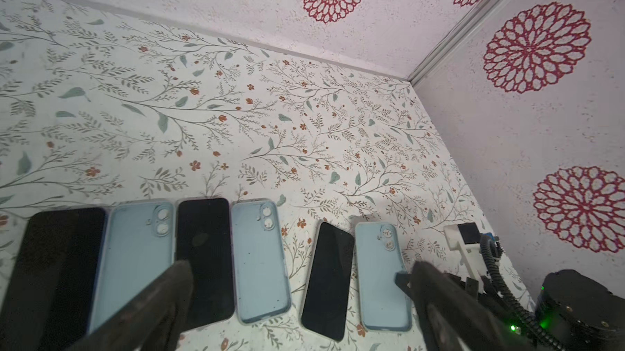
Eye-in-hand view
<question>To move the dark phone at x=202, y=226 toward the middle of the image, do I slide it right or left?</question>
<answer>Right.</answer>
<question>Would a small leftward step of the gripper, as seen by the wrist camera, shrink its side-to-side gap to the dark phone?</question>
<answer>Yes.</answer>
